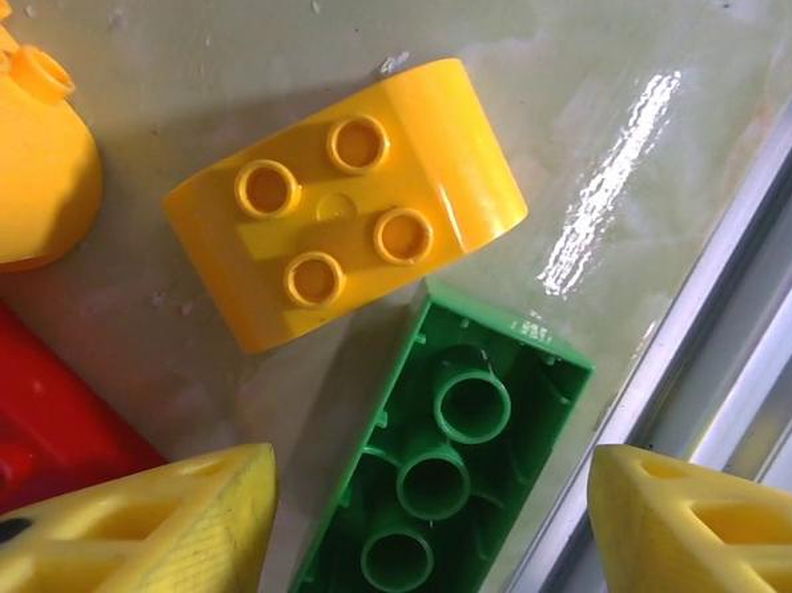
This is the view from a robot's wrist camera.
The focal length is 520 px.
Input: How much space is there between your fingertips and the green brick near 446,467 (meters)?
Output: 0.012 m
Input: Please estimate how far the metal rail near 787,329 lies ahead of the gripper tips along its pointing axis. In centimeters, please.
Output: 2.8 cm
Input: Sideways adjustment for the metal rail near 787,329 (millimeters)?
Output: 79 mm right
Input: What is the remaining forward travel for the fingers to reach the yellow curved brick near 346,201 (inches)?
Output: 0.4 in
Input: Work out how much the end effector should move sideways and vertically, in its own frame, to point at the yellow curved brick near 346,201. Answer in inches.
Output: 0.6 in left, 1.6 in up
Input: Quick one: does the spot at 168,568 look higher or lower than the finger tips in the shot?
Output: lower
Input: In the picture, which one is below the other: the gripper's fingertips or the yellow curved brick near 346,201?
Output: the gripper's fingertips
